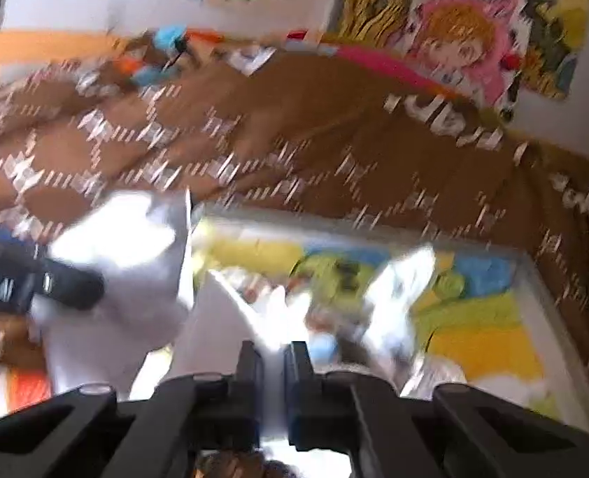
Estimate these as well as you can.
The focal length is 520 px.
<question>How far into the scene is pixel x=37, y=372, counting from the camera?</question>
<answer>Roughly 321 millimeters from the viewpoint.</answer>
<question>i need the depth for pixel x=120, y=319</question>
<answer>Estimated at 202 millimeters.</answer>
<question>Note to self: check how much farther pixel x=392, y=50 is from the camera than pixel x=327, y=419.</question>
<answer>Around 913 millimeters, I think.</answer>
